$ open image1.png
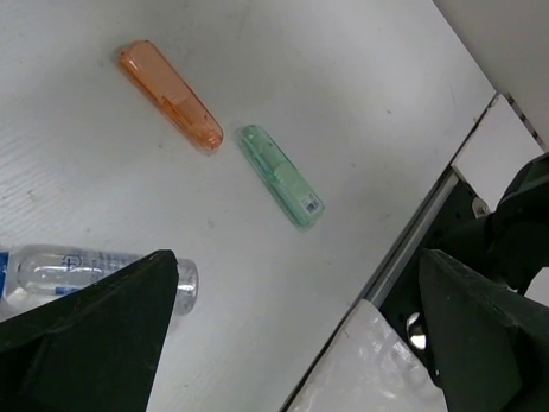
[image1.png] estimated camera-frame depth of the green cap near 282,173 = 34.0 centimeters.
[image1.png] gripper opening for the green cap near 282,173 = 2.7 centimeters.
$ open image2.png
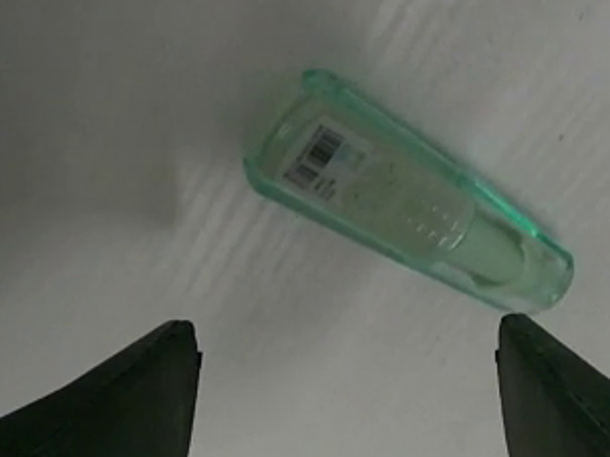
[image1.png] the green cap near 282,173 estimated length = 8.9 centimeters.
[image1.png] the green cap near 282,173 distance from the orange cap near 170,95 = 9.4 centimeters.
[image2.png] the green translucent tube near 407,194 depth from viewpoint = 16.9 centimeters.
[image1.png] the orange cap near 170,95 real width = 2.6 centimeters.
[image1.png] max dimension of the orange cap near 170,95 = 8.6 centimeters.
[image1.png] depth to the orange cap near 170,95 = 30.5 centimeters.
